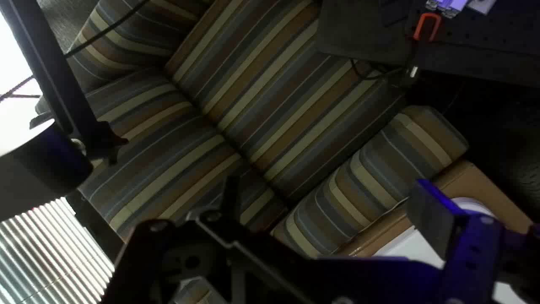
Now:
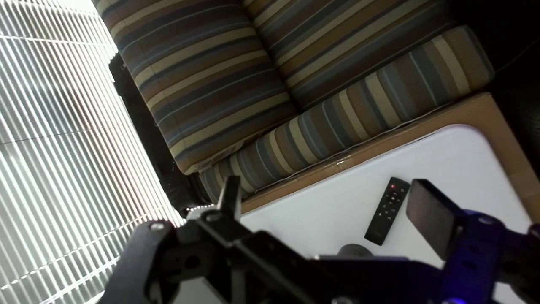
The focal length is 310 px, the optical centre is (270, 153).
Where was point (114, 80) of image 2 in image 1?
[74, 212]
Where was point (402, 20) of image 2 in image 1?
[360, 100]
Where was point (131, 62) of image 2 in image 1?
[102, 205]
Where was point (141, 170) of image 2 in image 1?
hidden
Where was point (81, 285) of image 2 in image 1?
out of view
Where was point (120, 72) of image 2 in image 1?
[80, 203]
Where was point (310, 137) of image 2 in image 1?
[312, 235]
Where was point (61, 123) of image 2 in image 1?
[22, 284]
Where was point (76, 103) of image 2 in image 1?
[36, 254]
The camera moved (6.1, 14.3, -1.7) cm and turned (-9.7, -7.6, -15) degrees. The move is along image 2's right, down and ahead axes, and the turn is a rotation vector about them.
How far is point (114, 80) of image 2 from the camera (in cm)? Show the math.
In image 1: (74, 212)
Lens distortion: small
With the camera's turn undone = (74, 212) rotated by (9.7, 7.6, 15) degrees = (127, 114)
Shift in y = 114 − 80 = 34 px
Pixels from centre = 114 − 153 = -39 px
Depth = (focal length × move down − pixels from centre × move ahead) ÷ shift = (310 × 14.3 − (-39) × (-1.7)) ÷ 34 = (4433 − 66.3) ÷ 34 = 4366.7 ÷ 34 = 128.4 cm
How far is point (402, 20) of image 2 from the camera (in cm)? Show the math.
In image 1: (360, 100)
Lens distortion: small
With the camera's turn undone = (360, 100) rotated by (9.7, 7.6, 15) degrees = (430, 74)
Shift in y = 74 − 20 = 54 px
Pixels from centre = 74 − 153 = -79 px
Depth = (focal length × move down − pixels from centre × move ahead) ÷ shift = (310 × 14.3 − (-79) × (-1.7)) ÷ 54 = (4433 − 134.3) ÷ 54 = 4298.7 ÷ 54 = 79.6 cm
